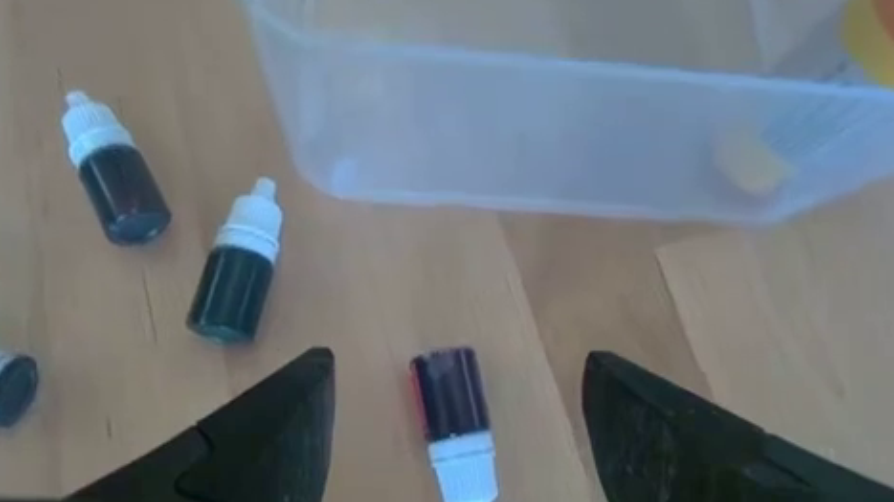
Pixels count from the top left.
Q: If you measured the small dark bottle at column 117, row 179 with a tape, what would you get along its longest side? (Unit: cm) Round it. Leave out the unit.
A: 5
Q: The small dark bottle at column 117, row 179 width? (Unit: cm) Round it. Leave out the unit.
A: 2
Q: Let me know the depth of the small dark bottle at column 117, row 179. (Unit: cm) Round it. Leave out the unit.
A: 17
